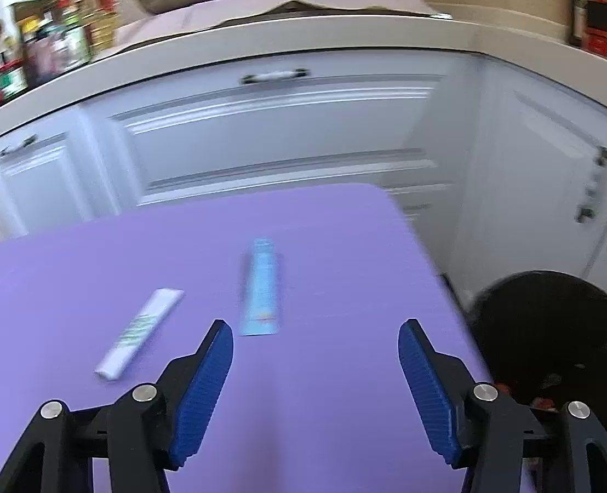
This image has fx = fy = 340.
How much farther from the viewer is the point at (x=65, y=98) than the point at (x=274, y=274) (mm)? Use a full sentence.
Taking the point at (x=274, y=274) as the reference, the point at (x=65, y=98) is farther away by 227 millimeters.

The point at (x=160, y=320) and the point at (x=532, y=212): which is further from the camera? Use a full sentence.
Measured from the camera, the farther of the point at (x=160, y=320) and the point at (x=532, y=212) is the point at (x=532, y=212).

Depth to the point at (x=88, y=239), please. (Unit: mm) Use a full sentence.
The distance between the lens and the point at (x=88, y=239) is 336 millimeters.

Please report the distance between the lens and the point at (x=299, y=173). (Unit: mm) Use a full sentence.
The z-distance from the camera to the point at (x=299, y=173) is 682 millimeters.

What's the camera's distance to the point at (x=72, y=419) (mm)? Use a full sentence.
Judging by eye, the point at (x=72, y=419) is 64 millimeters from the camera.

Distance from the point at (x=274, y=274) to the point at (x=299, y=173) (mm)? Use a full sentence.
The vector from the point at (x=299, y=173) to the point at (x=274, y=274) has a length of 453 millimeters.

